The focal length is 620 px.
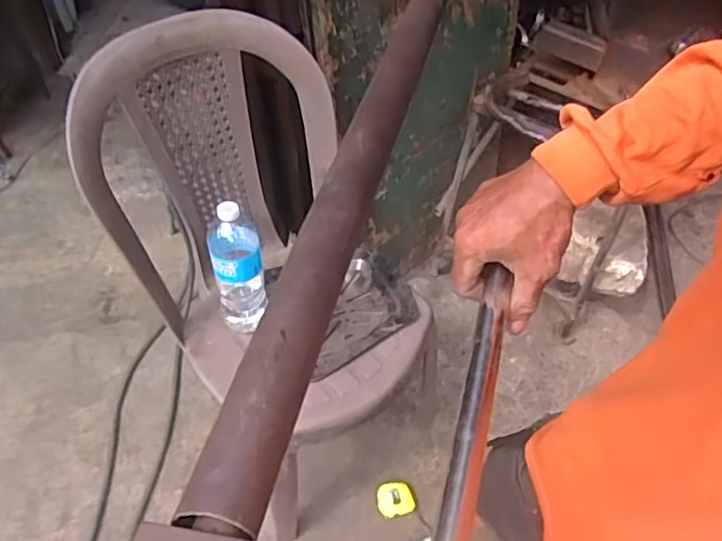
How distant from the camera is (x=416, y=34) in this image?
74.9 centimetres

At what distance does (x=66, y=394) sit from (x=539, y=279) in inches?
53.19

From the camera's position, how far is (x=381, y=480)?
51.98 inches

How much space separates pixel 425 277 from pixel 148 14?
1.650 metres

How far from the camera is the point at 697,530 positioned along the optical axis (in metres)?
0.296

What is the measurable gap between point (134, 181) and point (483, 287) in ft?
5.772

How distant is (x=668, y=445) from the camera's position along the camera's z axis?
311mm

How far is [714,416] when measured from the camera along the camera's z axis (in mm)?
261

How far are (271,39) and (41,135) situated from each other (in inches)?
58.32

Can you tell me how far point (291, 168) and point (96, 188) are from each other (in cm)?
64.7

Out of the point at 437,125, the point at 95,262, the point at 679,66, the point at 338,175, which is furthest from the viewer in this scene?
the point at 95,262

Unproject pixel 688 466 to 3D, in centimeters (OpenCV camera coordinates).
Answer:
(16.1, 9.6, 29.1)

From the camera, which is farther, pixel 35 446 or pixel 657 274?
pixel 657 274

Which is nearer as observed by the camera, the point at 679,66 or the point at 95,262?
the point at 679,66

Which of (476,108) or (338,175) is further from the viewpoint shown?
(476,108)

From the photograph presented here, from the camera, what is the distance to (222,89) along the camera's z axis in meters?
0.997

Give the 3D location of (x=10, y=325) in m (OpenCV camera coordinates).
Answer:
(-0.902, 0.145, 1.628)

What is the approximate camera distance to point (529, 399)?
1.475m

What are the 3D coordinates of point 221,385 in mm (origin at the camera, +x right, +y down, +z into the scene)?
(-225, 187, 1003)

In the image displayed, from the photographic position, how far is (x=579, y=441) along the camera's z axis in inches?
17.98

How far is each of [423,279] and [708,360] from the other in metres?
1.435

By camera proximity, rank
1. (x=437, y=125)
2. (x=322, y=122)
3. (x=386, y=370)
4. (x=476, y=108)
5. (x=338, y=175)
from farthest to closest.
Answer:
(x=437, y=125) → (x=476, y=108) → (x=322, y=122) → (x=386, y=370) → (x=338, y=175)

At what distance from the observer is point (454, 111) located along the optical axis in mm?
1545
